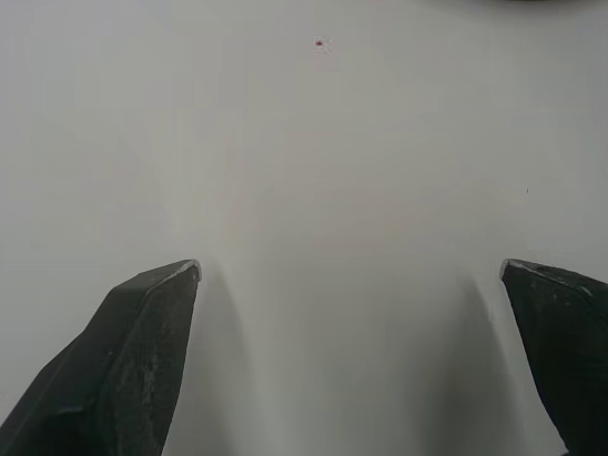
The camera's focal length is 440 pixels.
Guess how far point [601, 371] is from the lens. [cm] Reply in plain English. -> Point [601, 371] is at a depth of 6.4 cm.
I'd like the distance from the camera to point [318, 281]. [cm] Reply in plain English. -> The z-distance from the camera to point [318, 281] is 11.6 cm.
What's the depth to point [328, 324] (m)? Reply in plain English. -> Point [328, 324] is at a depth of 0.111 m.
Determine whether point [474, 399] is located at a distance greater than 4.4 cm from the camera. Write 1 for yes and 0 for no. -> 1
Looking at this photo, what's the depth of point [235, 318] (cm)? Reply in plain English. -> Looking through the camera, point [235, 318] is about 11.2 cm away.
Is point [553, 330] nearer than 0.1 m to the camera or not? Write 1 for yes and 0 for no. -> 1
